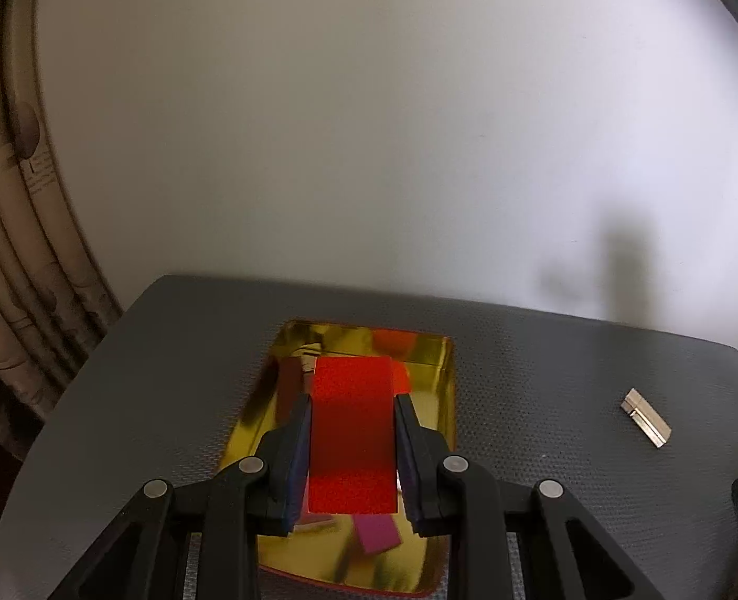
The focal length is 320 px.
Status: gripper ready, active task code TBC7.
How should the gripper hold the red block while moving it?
Firmly by its opposite sides
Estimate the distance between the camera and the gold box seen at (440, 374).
~347 millimeters
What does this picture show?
A black two-fingered gripper holds a red rectangular block above a gold-lined container with a few items in it, while a small metallic object lies to the right on a dark surface near a pale wall.
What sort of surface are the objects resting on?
A dark grey, textured tabletop
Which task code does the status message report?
The active task code is TBC7.
